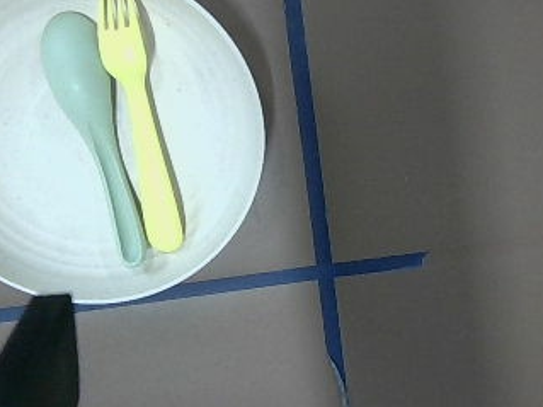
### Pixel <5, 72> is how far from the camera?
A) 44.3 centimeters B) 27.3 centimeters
A

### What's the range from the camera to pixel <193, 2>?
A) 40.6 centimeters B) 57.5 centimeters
A

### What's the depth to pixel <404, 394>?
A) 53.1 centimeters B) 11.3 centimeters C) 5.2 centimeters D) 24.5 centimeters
A

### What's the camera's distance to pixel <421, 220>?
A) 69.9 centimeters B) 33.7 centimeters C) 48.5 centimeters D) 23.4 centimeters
C

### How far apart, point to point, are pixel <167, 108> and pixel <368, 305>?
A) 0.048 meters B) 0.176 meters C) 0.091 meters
B

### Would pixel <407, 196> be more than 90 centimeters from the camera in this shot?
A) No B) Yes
A

